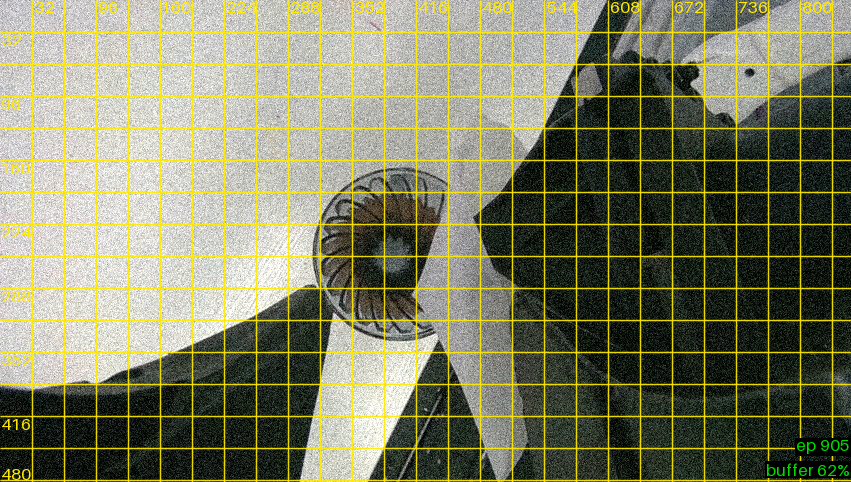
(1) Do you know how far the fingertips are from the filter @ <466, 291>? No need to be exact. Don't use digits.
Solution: three centimetres
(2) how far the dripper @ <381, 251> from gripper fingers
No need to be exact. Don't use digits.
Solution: twenty centimetres
